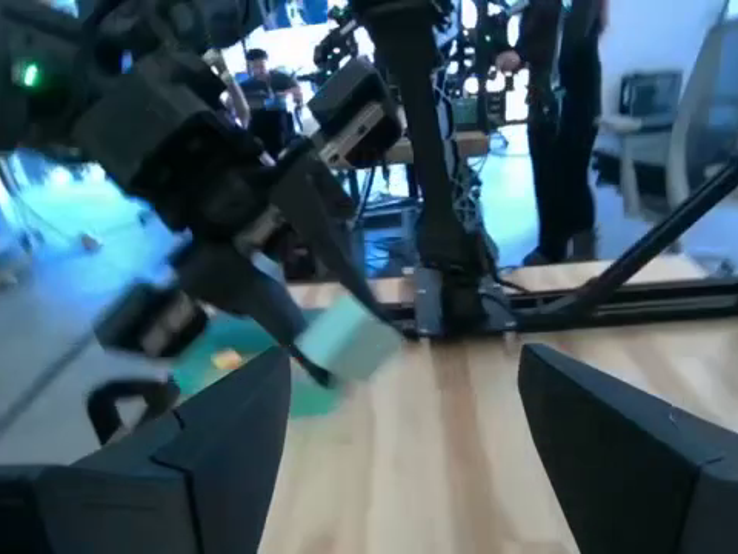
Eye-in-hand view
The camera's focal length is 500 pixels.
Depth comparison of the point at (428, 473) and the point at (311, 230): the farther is the point at (428, 473).
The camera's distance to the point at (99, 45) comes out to 23 cm.
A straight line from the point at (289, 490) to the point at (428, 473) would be 13 cm long.
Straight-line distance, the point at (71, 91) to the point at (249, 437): 21 cm.
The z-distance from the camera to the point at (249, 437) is 8 cm.
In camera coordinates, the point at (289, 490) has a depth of 46 cm.
